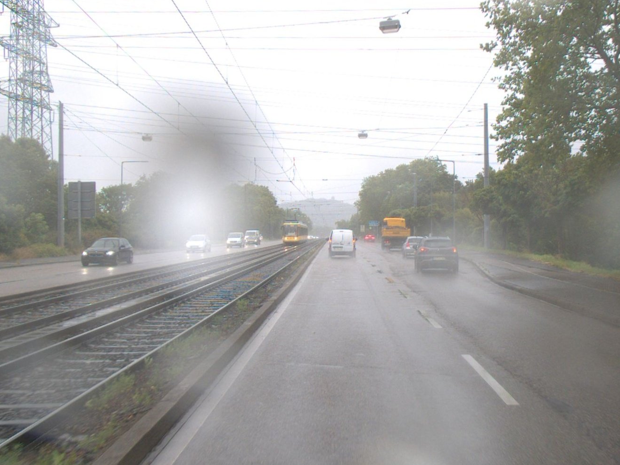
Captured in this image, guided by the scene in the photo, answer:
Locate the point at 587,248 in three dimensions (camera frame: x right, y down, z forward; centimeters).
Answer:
(1926, 105, 5156)

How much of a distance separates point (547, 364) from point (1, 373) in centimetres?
695

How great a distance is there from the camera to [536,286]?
22.3 meters

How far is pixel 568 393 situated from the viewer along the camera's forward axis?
25.1 ft

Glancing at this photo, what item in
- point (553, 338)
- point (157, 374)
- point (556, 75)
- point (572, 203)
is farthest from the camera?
point (572, 203)

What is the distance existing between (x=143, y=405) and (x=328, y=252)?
40838 millimetres

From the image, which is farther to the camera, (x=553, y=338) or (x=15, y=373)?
(x=553, y=338)

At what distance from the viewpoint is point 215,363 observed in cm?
895

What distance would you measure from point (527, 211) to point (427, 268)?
665 inches

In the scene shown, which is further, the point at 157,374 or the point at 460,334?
the point at 460,334

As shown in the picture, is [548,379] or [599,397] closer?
[599,397]

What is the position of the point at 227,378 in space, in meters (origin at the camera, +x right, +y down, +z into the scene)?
(-0.91, 1.55, 8.57)

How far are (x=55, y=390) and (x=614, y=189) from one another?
74.9 feet

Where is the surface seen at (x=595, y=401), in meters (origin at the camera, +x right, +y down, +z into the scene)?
(2.78, 1.57, 7.26)

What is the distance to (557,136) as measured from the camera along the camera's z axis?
21.9 meters

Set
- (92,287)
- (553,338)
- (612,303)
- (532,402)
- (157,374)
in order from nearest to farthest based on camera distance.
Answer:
(532,402)
(157,374)
(553,338)
(612,303)
(92,287)

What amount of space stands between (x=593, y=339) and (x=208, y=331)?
20.8ft

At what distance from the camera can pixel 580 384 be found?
8.15 m

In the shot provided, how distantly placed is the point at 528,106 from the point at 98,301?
47.5ft

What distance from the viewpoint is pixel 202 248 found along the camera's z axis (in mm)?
73812

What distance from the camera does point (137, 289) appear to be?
26217 mm

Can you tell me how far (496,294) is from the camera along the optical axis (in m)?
21.8

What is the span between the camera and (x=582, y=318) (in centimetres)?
1474
